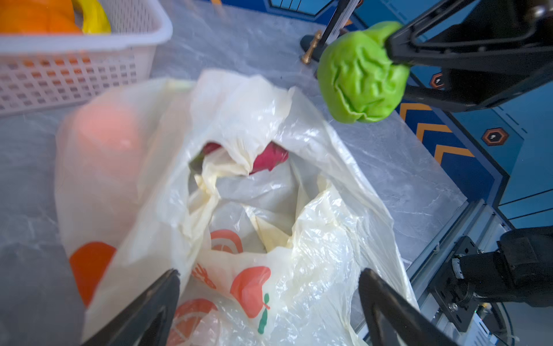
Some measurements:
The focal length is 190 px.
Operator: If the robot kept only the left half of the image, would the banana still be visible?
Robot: yes
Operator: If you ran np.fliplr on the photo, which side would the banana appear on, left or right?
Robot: right
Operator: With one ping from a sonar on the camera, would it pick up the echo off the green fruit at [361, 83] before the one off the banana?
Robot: yes
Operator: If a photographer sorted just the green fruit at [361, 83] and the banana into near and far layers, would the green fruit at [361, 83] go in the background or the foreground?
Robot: the foreground
